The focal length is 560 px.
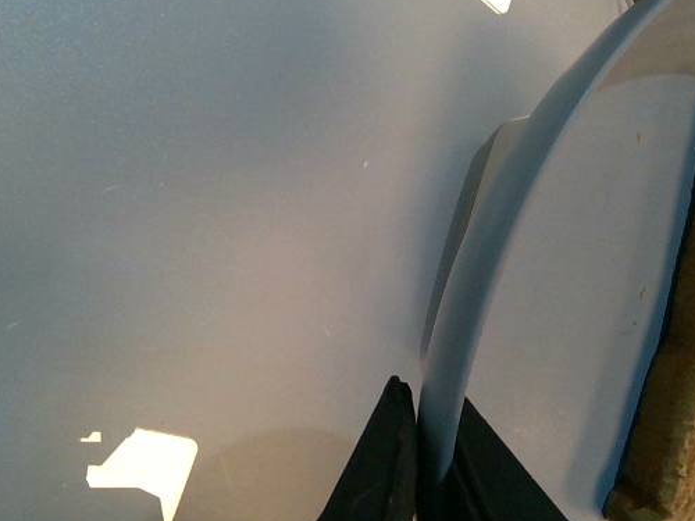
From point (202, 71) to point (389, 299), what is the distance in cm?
20.6

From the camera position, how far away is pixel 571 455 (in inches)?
5.23

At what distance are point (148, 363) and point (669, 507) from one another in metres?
0.288

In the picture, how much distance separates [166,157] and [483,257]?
30.2 cm

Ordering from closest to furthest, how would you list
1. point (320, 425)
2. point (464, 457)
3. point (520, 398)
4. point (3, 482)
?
point (464, 457)
point (520, 398)
point (3, 482)
point (320, 425)

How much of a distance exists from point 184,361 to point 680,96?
0.991ft

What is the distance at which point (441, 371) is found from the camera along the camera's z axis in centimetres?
8.2

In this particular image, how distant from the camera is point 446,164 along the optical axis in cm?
45.2

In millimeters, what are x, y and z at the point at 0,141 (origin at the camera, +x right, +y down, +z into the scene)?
(-184, -63, 302)

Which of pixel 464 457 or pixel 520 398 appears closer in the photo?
pixel 464 457

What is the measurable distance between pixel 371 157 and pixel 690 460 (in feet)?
1.049

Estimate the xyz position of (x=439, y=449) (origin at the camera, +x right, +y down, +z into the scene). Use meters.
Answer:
(0.014, 0.028, 0.080)

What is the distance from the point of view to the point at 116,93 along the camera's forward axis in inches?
12.93

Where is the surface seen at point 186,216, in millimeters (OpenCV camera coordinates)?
(-100, -28, 352)

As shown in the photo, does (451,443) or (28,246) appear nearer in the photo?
(451,443)

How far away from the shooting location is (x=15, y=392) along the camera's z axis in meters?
0.306

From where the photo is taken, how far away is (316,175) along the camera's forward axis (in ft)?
1.301

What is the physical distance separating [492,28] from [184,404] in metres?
0.390

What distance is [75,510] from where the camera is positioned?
1.041 feet

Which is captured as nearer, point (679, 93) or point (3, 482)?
point (679, 93)

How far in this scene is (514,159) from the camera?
3.29 inches

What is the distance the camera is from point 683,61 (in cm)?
12.8

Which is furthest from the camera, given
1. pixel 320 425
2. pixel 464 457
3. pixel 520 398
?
pixel 320 425
